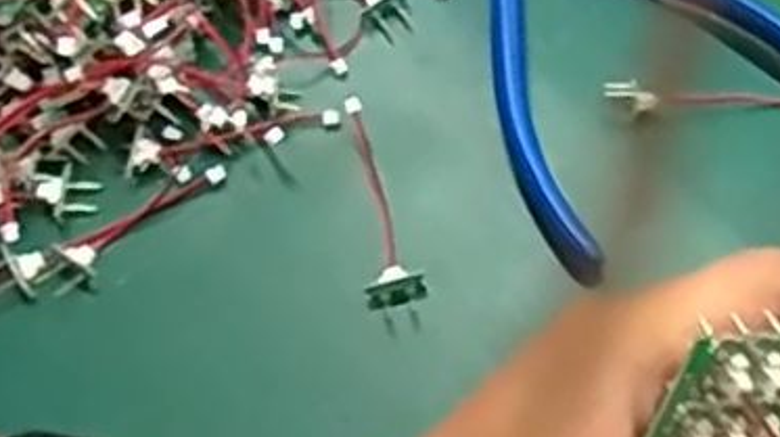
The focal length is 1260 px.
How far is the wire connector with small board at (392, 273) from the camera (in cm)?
35.3
